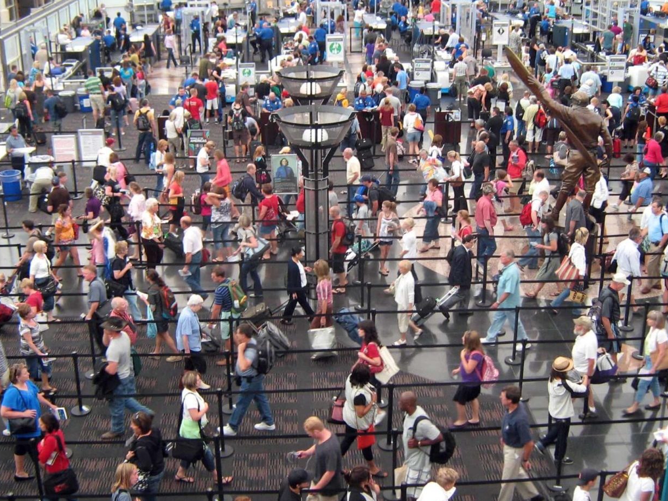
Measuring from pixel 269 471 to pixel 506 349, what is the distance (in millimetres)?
4461

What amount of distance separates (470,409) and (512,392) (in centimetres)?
263

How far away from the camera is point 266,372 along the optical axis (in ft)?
36.4

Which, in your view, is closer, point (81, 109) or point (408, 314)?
point (408, 314)

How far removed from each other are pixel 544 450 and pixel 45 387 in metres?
6.71

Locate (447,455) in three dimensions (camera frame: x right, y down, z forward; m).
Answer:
(1.18, 2.13, 9.60)

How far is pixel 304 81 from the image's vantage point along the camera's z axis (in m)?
16.4

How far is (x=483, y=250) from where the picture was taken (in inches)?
625

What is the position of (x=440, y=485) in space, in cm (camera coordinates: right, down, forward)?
(98, 217, 852)

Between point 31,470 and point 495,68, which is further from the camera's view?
point 495,68

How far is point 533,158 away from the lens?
23368mm

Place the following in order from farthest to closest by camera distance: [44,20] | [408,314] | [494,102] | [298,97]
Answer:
[44,20], [494,102], [298,97], [408,314]

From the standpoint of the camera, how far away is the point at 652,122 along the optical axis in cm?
2429

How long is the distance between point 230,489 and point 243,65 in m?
20.8

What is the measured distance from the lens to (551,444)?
1121cm

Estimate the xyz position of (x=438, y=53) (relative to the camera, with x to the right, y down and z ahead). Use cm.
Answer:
(375, -707, 3308)

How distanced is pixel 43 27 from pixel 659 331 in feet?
92.5

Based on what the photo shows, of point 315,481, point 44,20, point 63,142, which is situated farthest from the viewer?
point 44,20

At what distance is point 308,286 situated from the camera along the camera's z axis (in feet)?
47.3

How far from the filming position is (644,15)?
40.4 metres

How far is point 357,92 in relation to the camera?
26.4 meters

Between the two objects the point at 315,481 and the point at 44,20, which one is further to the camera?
the point at 44,20

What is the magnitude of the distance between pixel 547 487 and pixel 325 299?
424 centimetres
